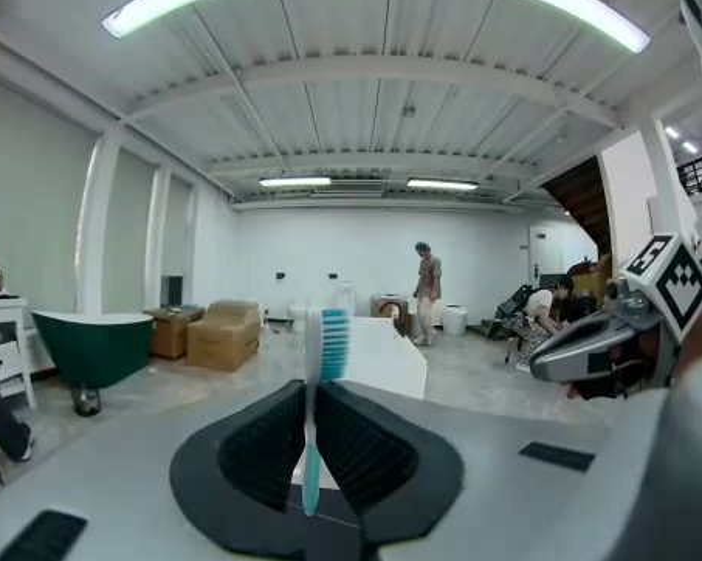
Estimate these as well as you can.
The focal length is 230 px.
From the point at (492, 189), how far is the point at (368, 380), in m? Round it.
4.61 m.
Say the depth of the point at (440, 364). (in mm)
2737 mm.
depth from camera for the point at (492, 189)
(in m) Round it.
4.23 m.
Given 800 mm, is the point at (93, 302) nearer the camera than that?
No.
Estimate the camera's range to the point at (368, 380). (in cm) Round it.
133 cm.
